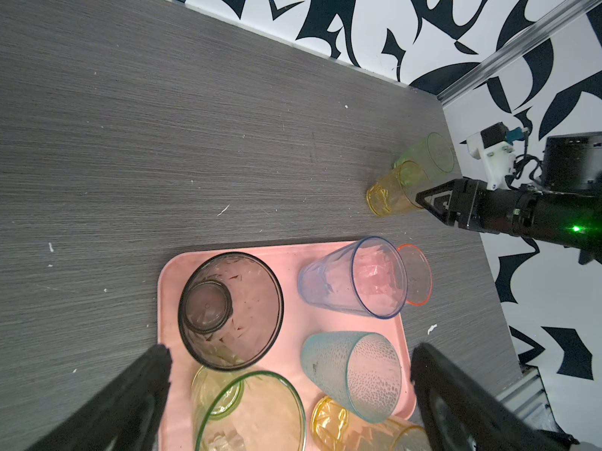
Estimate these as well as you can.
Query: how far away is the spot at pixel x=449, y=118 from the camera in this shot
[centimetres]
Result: The spot at pixel x=449, y=118 lies at roughly 80.9 centimeters from the camera.
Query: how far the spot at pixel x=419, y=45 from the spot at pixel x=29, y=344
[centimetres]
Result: The Euclidean distance from the spot at pixel x=419, y=45 to the spot at pixel x=29, y=344 measures 83.4 centimeters.
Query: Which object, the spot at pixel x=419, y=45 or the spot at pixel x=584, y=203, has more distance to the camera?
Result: Comparing the spot at pixel x=419, y=45 with the spot at pixel x=584, y=203, the object at greater depth is the spot at pixel x=419, y=45.
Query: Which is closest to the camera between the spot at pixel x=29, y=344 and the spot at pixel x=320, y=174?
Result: In this photo, of the spot at pixel x=29, y=344 and the spot at pixel x=320, y=174, the one closer to the camera is the spot at pixel x=29, y=344.
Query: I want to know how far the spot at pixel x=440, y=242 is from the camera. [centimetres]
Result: From the viewpoint of this photo, the spot at pixel x=440, y=242 is 59.3 centimeters away.
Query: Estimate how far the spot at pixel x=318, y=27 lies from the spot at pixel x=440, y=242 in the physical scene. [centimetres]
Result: The real-world distance between the spot at pixel x=440, y=242 and the spot at pixel x=318, y=27 is approximately 51.4 centimeters.
